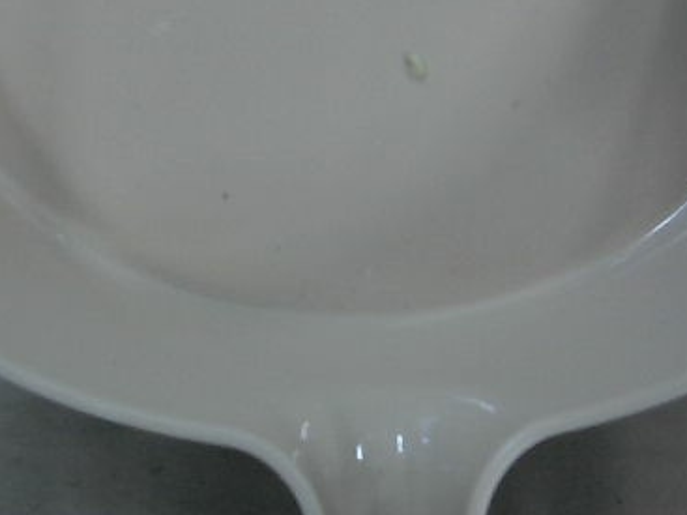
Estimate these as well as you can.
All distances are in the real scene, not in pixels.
the point at (x=489, y=163)–the point at (x=27, y=169) distance: 0.110 meters
distance camera to the point at (x=92, y=221): 0.208 meters
further back: the point at (x=306, y=330) or the point at (x=240, y=396): the point at (x=306, y=330)
distance from the point at (x=261, y=214) to the point at (x=240, y=396): 0.057 meters
